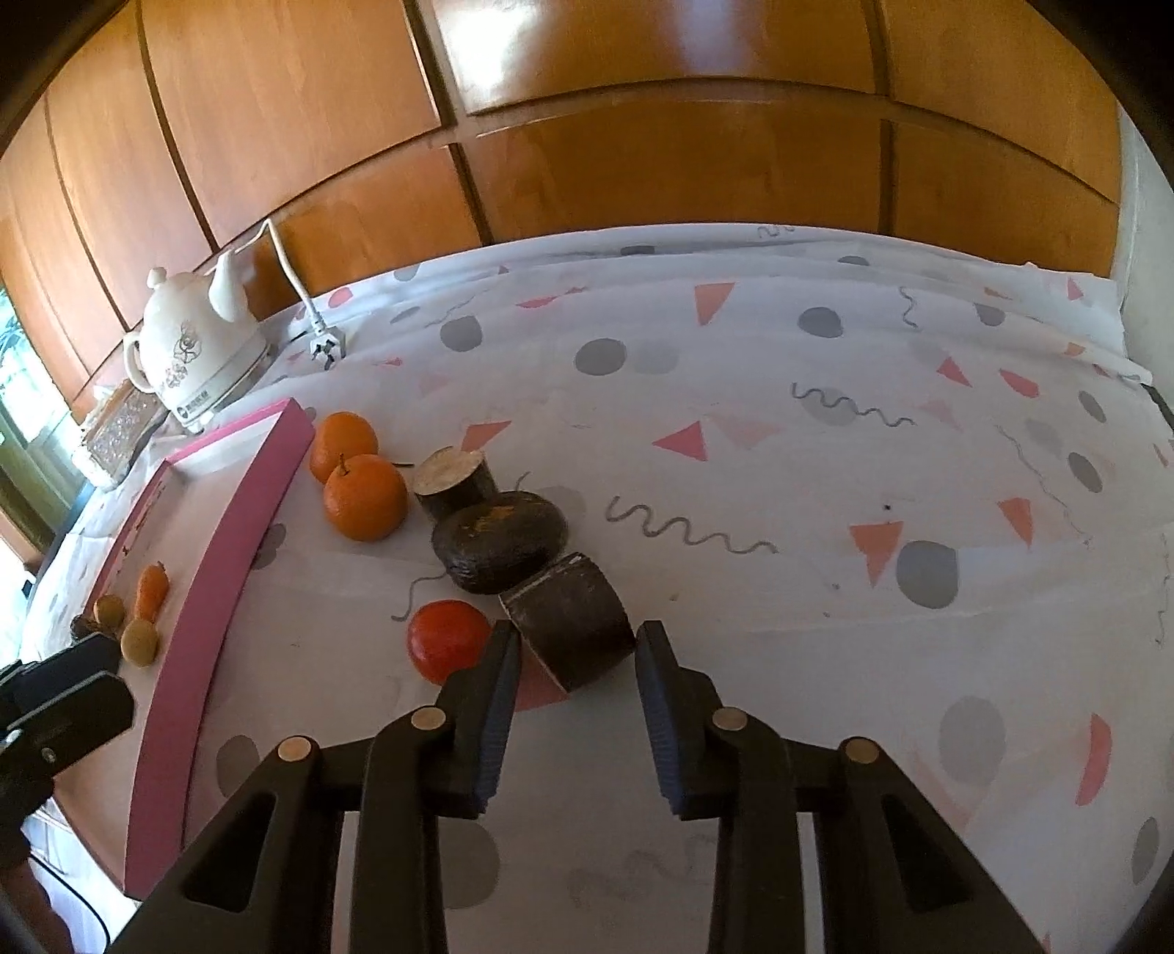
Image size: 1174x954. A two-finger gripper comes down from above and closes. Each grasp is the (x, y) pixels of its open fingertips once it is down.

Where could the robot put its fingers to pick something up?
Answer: [[343, 567], [404, 463]]

